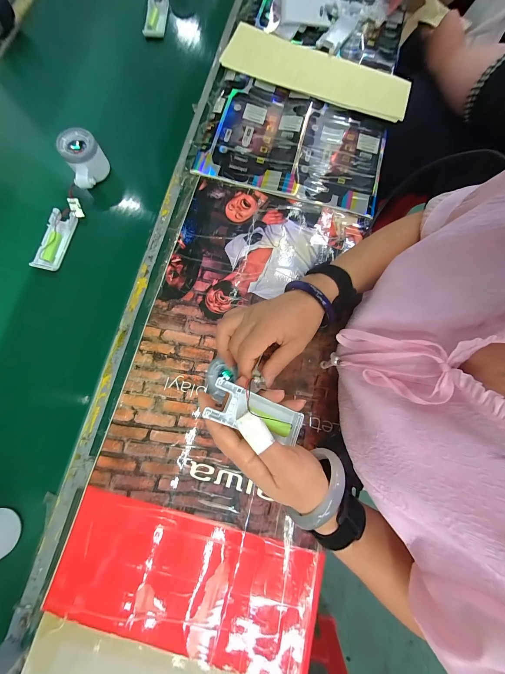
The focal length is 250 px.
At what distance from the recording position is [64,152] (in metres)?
0.39

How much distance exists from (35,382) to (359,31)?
1292 millimetres

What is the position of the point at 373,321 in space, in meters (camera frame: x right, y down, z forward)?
(0.132, -0.017, 0.271)

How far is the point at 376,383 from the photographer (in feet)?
0.85

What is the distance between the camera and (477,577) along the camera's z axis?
0.16 meters

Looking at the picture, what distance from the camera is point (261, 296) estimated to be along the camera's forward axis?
39.4 cm

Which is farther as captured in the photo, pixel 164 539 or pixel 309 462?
pixel 164 539

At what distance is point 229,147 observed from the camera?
0.44 meters

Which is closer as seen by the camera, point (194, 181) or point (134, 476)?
point (134, 476)

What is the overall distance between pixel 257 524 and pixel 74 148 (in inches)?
24.47

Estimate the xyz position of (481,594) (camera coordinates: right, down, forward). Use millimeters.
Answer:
(145, 163, 158)

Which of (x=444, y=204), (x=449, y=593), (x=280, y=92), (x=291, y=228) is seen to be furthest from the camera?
(x=280, y=92)

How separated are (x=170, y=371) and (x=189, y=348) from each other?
42 mm

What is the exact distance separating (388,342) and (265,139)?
0.43 metres

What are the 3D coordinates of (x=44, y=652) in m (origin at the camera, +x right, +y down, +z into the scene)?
(-0.237, 0.360, 0.284)

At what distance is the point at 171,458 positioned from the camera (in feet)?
1.11

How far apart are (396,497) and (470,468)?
5.6 centimetres

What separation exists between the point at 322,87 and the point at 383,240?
355mm

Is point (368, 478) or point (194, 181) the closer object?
point (368, 478)

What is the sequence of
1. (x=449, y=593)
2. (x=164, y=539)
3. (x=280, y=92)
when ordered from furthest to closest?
(x=280, y=92), (x=164, y=539), (x=449, y=593)

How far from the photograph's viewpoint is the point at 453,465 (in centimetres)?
18.0

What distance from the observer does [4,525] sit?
31.6 cm

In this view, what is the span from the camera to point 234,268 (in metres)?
0.40
